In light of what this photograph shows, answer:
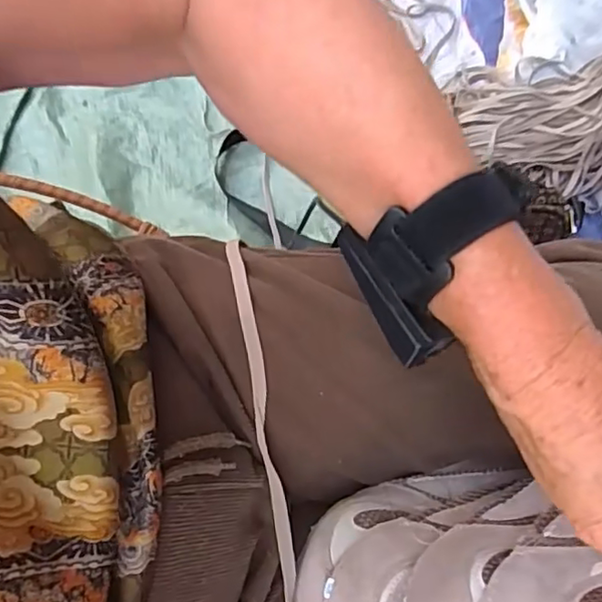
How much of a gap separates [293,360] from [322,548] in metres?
0.11

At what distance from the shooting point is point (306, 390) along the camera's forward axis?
0.34m

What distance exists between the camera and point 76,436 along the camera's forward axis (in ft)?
0.77

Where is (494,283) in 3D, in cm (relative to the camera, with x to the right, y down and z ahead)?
(6.9, -0.6, 20.9)

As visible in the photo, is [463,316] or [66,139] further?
[66,139]

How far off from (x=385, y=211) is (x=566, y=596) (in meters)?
0.18

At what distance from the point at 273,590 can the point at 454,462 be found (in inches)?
4.89

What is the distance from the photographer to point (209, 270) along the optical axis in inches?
14.92

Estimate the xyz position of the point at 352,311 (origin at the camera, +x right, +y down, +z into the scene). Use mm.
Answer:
(30, 7, 339)

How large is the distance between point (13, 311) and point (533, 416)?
183 mm

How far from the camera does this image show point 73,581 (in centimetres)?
22.4

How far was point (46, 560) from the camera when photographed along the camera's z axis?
0.22 metres

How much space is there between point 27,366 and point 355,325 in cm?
17.3

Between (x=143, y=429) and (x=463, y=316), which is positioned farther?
(x=143, y=429)

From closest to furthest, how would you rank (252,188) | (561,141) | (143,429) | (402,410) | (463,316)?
(463,316) → (143,429) → (402,410) → (561,141) → (252,188)

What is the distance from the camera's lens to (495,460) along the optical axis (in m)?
0.32

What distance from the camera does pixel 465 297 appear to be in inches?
8.45

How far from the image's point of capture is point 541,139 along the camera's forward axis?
75.9cm

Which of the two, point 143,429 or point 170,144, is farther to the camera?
point 170,144

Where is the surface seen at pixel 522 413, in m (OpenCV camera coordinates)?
(0.081, 0.041, 0.210)

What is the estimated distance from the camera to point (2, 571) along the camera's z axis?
206 mm

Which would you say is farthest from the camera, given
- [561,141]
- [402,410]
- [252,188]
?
[252,188]

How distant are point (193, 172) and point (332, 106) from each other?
0.65m
